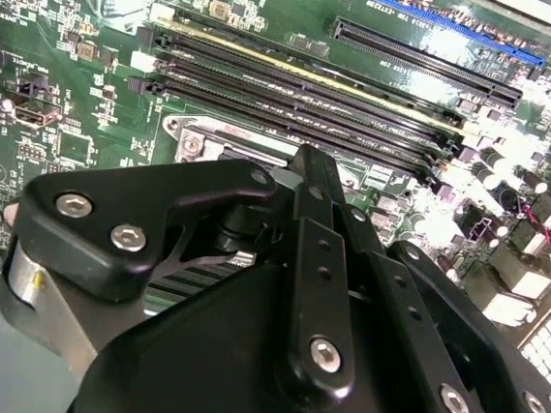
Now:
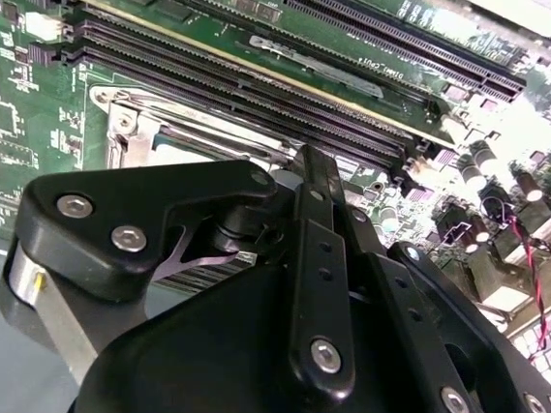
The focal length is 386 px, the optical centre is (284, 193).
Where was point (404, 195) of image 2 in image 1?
[435, 193]
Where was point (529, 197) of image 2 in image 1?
[537, 190]
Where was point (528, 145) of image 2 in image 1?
[528, 148]
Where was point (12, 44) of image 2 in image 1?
[102, 83]
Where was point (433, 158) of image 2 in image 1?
[456, 157]
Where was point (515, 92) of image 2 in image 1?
[515, 99]
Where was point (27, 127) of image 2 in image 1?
[100, 157]
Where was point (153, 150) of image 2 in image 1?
hidden
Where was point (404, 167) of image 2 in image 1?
[433, 169]
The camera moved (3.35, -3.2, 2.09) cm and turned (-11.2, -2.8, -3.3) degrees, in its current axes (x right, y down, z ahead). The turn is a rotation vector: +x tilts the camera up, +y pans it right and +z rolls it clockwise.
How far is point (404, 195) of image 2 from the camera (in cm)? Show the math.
Same point in image 1: (435, 193)
Lens distortion: small
With the camera's turn undone = (435, 193) rotated by (11.2, 2.8, 3.3) degrees = (462, 125)
Parallax in y = 125 - 195 = -70 px
Pixels from centre = 125 - 193 = -68 px
Depth = (focal length × move down - pixels from centre × move ahead) / parallax = (386 × (-3.2) - (-68) × 2.09) / (-70) = (-1235.2 - (-142.12)) / (-70) = -1093.08 / (-70) = 15.6 cm
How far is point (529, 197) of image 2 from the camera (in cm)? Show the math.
Same point in image 1: (537, 190)
Lens distortion: small
With the camera's turn undone = (537, 190) rotated by (11.2, 2.8, 3.3) degrees = (572, 128)
Parallax in y = 128 - 197 = -69 px
Pixels from centre = 128 - 193 = -65 px
Depth = (focal length × move down - pixels from centre × move ahead) / parallax = (386 × (-3.2) - (-65) × 2.09) / (-69) = (-1235.2 - (-135.85)) / (-69) = -1099.35 / (-69) = 15.9 cm
